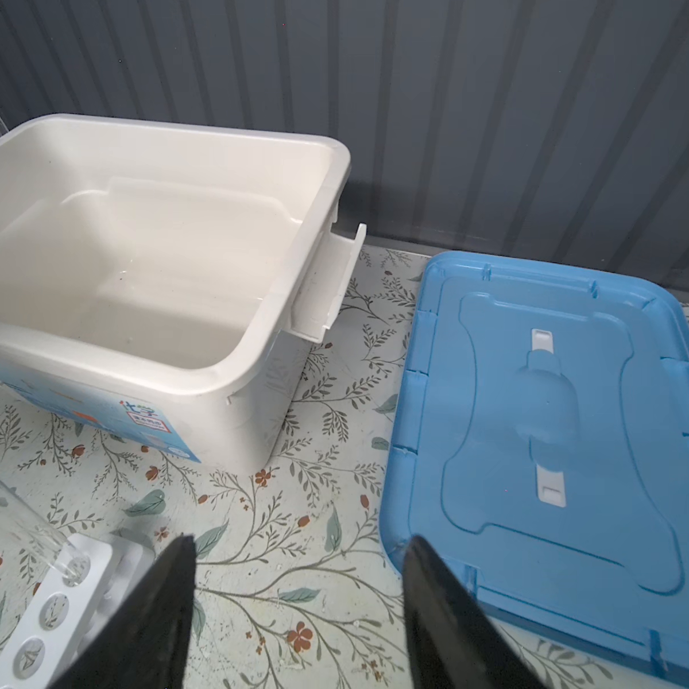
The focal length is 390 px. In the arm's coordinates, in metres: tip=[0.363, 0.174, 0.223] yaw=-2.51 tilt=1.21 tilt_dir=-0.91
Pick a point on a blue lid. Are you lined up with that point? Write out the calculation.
Blue lid: at (544, 446)
Spot straight below the gripper: (315, 651)
Offset right in the image ~ 0.191 m
Offset up in the image ~ 0.120 m
Image right, in the arm's axes = (cos(yaw), sin(yaw)) = (cos(-2.51), sin(-2.51)) = (-0.807, -0.590)
Image up, in the arm's axes = (-sin(yaw), cos(yaw)) = (0.590, -0.807)
Move = offset right * image right + offset up * image up = 0.191 * (-0.807, -0.590) + 0.120 * (0.590, -0.807) = (-0.083, -0.210) m
New position = tip + move = (0.363, 0.174) + (-0.083, -0.210) = (0.280, -0.036) m
Length of the move = sqrt((-0.083)**2 + (-0.210)**2) = 0.226 m
Lined up (within 0.02 m)? 0.226 >= 0.02, so no
